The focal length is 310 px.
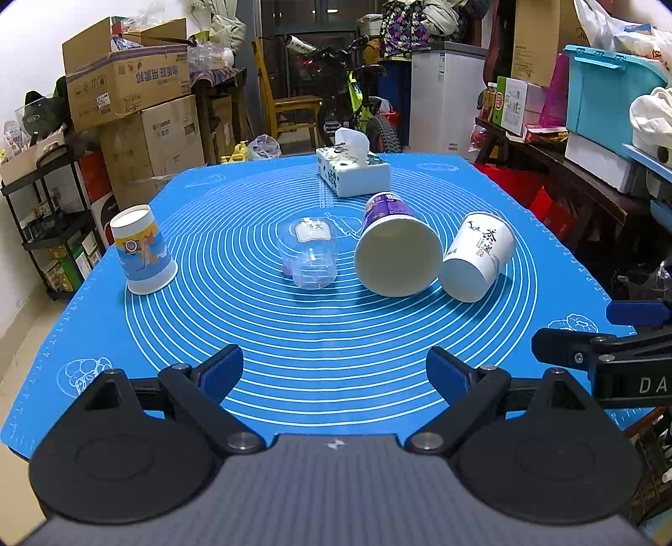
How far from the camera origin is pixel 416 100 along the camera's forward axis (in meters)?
1.705

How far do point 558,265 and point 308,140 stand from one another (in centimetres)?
235.7

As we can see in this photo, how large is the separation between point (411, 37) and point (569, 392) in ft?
7.525

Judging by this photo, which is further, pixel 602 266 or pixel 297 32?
pixel 297 32

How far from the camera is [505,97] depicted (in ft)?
3.075

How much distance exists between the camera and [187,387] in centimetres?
7.8

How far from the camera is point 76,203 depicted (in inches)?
33.72

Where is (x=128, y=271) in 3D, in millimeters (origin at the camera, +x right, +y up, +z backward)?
(-230, 4, -293)

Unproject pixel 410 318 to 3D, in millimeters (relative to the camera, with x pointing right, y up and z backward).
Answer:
(65, -38, -276)

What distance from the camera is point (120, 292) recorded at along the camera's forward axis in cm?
31.1

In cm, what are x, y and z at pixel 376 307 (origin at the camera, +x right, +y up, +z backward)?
(3.6, -3.0, -28.7)

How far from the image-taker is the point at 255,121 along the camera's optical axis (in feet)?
6.559

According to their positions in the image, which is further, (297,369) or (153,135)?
(153,135)

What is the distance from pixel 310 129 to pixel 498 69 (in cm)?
158.2

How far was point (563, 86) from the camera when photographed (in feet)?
2.069

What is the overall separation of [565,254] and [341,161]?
36.1 cm

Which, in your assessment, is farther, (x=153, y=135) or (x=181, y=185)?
(x=153, y=135)

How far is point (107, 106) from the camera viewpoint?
0.678 meters

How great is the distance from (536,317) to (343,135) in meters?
0.394

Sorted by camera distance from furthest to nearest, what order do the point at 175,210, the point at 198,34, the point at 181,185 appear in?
1. the point at 198,34
2. the point at 181,185
3. the point at 175,210

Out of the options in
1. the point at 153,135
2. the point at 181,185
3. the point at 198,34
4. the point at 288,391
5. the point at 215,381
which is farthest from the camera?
the point at 198,34

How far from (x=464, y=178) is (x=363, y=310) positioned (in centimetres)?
42.0

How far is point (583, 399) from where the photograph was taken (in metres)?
0.063
